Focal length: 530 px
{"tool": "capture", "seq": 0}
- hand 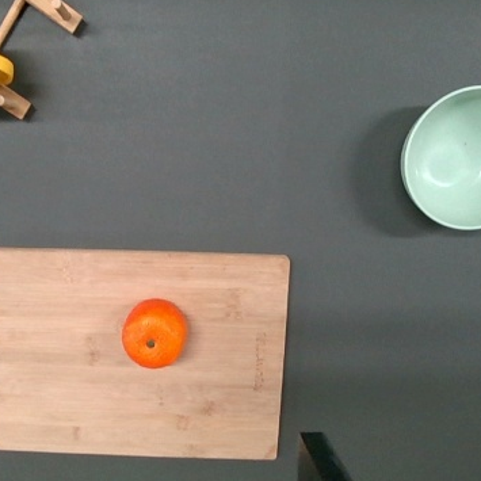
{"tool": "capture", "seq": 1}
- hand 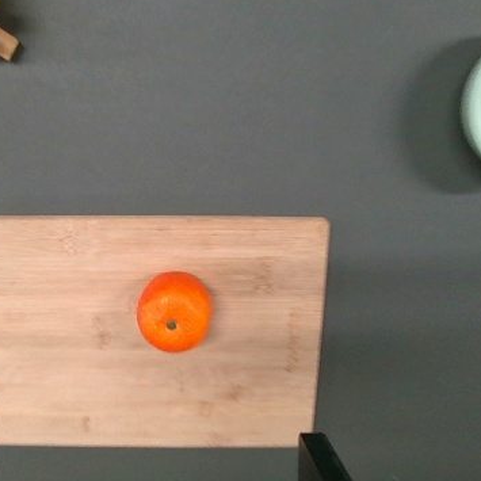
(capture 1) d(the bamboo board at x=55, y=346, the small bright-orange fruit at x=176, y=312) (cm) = 15
